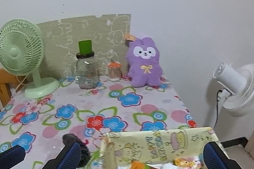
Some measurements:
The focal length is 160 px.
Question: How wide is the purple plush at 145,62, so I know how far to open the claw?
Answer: Around 0.126 m

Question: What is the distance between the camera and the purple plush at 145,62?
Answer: Around 0.609 m

